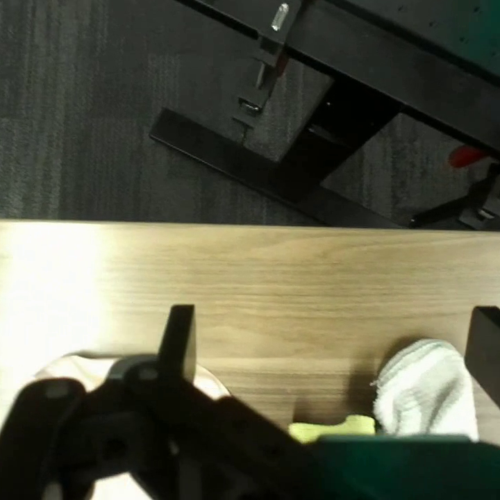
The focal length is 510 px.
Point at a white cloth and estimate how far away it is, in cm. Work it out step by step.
Location: (425, 382)
Edges: (376, 385), (472, 391)
Size in pixels = √((472 - 376)² + (391 - 385)²) = 96 px
Physical size ≈ 7.1 cm
Distance from the camera = focal length × physical size / size in pixels = 510 × 7.1 / 96 = 37.7 cm
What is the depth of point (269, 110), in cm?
116.5
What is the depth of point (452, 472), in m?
0.088
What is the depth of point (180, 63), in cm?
114.4
